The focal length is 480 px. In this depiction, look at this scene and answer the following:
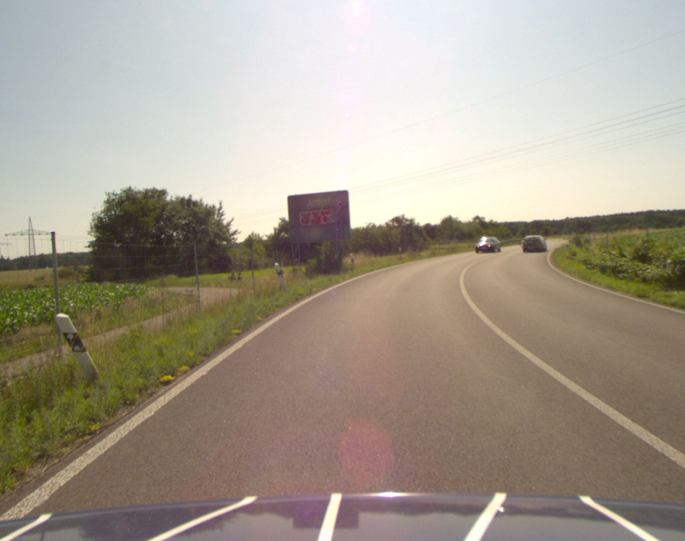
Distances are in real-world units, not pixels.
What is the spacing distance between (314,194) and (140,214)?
2340 cm

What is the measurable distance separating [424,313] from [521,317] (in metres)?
2.11

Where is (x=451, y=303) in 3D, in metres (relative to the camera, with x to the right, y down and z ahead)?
(2.85, 0.84, 12.81)

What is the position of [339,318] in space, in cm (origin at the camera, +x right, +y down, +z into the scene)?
(-7, 106, 1081)

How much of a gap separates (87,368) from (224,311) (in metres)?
6.45

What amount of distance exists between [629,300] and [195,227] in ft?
137

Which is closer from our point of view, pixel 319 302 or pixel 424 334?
pixel 424 334

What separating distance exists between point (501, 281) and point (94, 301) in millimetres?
15214

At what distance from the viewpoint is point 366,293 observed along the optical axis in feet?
50.6

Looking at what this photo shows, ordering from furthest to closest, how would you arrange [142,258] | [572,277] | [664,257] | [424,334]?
[142,258], [572,277], [664,257], [424,334]

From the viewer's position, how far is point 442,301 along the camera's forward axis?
13.3 meters

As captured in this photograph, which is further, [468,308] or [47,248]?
[468,308]

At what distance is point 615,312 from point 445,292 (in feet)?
17.3

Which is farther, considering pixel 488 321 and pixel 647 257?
pixel 647 257

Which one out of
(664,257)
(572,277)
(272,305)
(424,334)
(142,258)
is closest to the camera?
(424,334)

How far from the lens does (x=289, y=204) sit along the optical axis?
26607 millimetres

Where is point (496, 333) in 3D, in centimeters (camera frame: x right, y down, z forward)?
(276, 113, 879)

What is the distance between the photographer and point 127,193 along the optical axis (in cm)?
4487

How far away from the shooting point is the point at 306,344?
8196mm

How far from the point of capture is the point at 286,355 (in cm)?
737

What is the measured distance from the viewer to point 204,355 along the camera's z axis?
705 centimetres

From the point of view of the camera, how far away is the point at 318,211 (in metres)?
26.2

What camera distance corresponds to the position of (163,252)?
45496 mm
